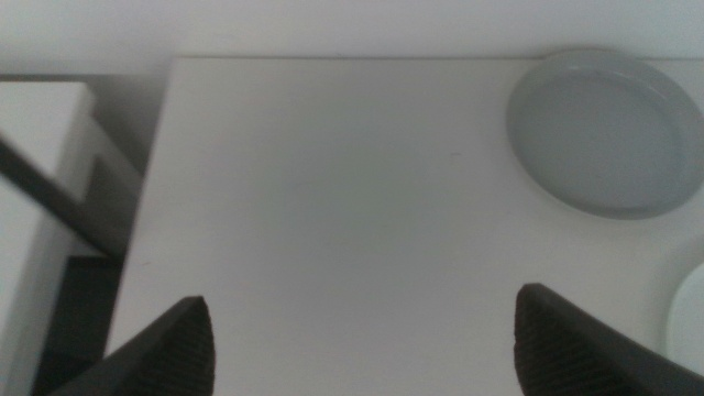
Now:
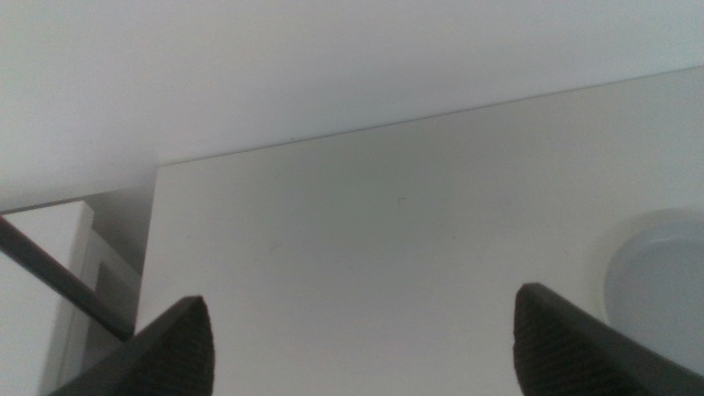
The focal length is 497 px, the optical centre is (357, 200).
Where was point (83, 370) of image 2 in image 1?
[67, 277]
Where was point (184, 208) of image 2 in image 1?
[201, 116]
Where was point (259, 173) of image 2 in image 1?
[293, 90]
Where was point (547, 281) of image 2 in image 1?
[611, 290]
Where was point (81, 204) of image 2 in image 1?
[82, 86]
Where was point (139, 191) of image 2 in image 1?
[149, 81]
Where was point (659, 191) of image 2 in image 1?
out of view
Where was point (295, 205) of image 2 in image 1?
[331, 139]
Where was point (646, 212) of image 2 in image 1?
out of view
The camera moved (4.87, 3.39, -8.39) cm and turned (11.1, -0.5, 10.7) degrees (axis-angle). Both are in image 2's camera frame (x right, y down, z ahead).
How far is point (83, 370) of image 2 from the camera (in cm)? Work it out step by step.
In image 1: (67, 277)
Lens distortion: small
Without the rotation = (67, 277) rotated by (-11.1, 0.5, -10.7) degrees = (85, 435)
Shift in y = 435 - 370 = 65 px
Pixels from centre = 435 - 200 = 235 px
Depth = (focal length * move down - pixels from centre * move ahead) / shift = (497 * 3.39 - 235 * (-8.39)) / 65 = (1684.83 - (-1971.65)) / 65 = 3656.48 / 65 = 56.3 cm
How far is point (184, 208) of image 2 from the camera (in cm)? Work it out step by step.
In image 1: (201, 116)
Lens distortion: small
Without the rotation = (201, 116) rotated by (-11.1, 0.5, -10.7) degrees = (203, 242)
Shift in y = 242 - 208 = 34 px
Pixels from centre = 242 - 200 = 42 px
Depth = (focal length * move down - pixels from centre * move ahead) / shift = (497 * 3.39 - 42 * (-8.39)) / 34 = (1684.83 - (-352.38)) / 34 = 2037.21 / 34 = 59.9 cm
